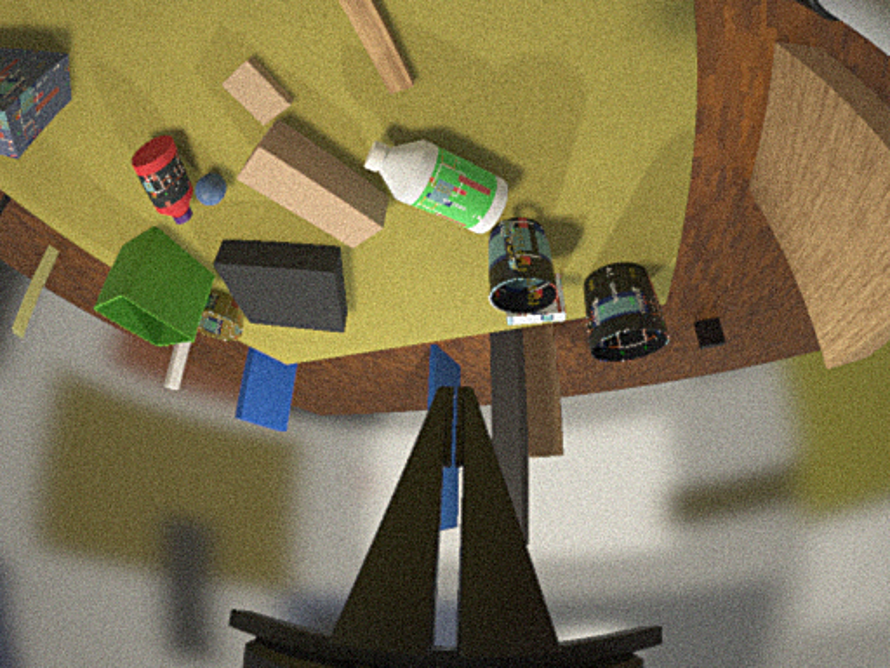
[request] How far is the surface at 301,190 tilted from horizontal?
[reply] 0 deg
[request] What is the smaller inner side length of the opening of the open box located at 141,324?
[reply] 14.3 cm
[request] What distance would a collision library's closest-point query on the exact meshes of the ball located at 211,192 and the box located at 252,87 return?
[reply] 10.7 cm
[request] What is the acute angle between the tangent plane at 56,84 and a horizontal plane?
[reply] 90 deg
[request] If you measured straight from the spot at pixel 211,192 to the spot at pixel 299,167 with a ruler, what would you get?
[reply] 14.1 cm
